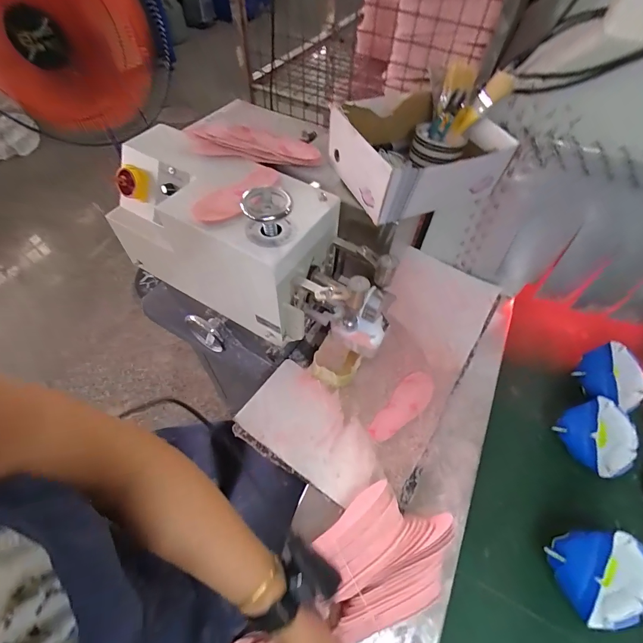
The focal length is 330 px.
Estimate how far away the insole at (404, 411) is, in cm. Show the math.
Edge pixels: (428, 374), (377, 442)
Actual size: about 15.1 cm
Size in pixels = sqrt((428 - 377)^2 + (442 - 374)^2) = 85 px
Depth = focal length * actual size / size in pixels = 330 * 15.1 / 85 = 58.6 cm
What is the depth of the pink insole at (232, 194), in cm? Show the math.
Edge pixels: (195, 220), (278, 173)
Actual size: about 13.9 cm
Size in pixels = sqrt((278 - 195)^2 + (220 - 173)^2) = 95 px
Depth = focal length * actual size / size in pixels = 330 * 13.9 / 95 = 48.3 cm
